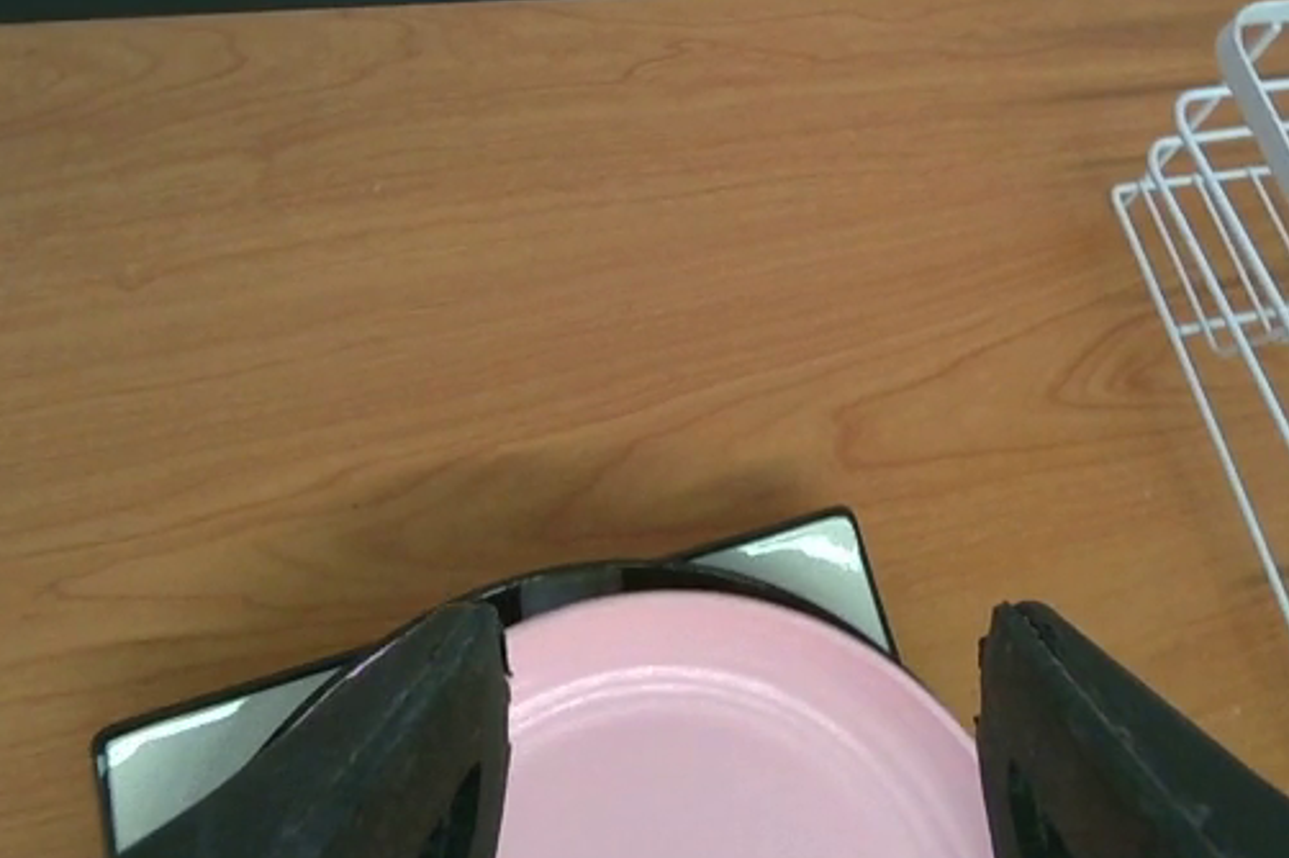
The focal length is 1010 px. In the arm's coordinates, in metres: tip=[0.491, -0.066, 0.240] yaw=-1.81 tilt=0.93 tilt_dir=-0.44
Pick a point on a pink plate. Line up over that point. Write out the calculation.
Pink plate: pixel (720, 751)
Where the gripper would land: (559, 754)
Gap right in the picture ≈ 0.042 m
Gap up in the picture ≈ 0.001 m
Picture right, in the arm's axes = (cos(yaw), sin(yaw)) = (cos(-1.81), sin(-1.81)) = (-0.237, -0.972)
Picture up, in the arm's axes = (-sin(yaw), cos(yaw)) = (0.972, -0.237)
Move = gap right * picture right + gap up * picture up = 0.042 * (-0.237, -0.972) + 0.001 * (0.972, -0.237) = (-0.009, -0.041) m
Goal = tip + move = (0.491, -0.066) + (-0.009, -0.041) = (0.482, -0.107) m
Length of the move = sqrt((-0.009)^2 + (-0.041)^2) = 0.042 m
Lined up to begin with (within 0.02 m)? 0.042 >= 0.02, so no
